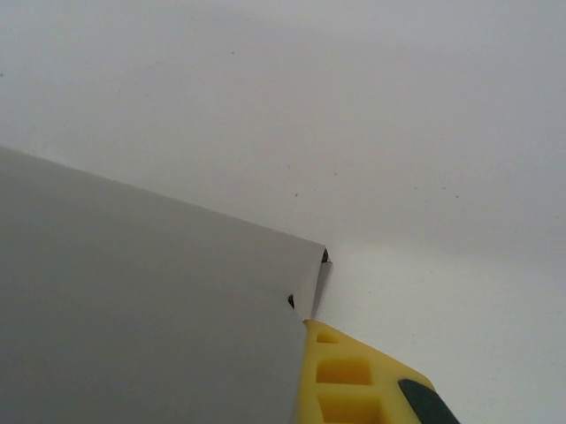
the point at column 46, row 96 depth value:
0.232 meters
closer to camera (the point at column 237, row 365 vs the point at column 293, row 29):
the point at column 237, row 365
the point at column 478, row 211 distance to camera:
0.205 meters
